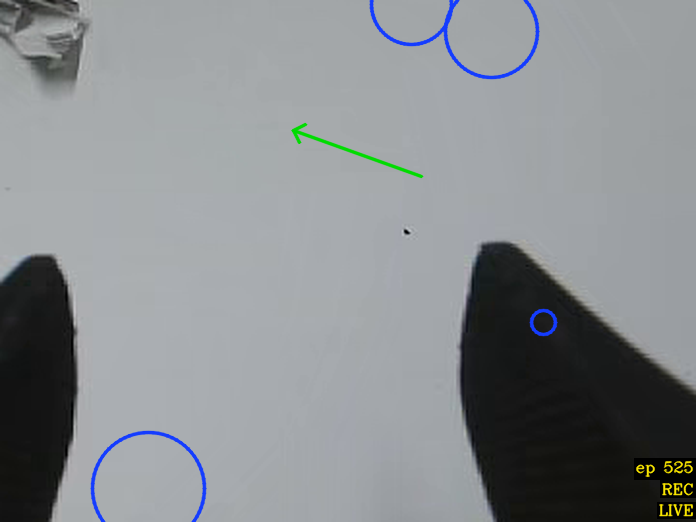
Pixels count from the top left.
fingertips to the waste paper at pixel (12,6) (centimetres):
34.7
